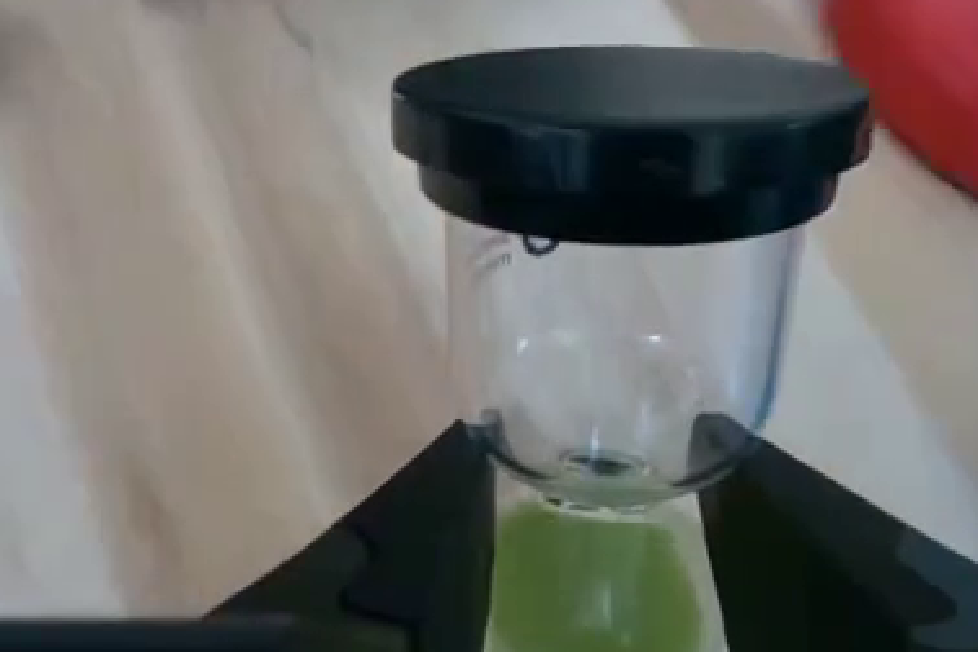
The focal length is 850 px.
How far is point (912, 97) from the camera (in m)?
0.214
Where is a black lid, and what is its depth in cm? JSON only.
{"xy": [601, 146], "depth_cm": 6.5}
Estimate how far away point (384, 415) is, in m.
0.182
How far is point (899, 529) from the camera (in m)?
0.075
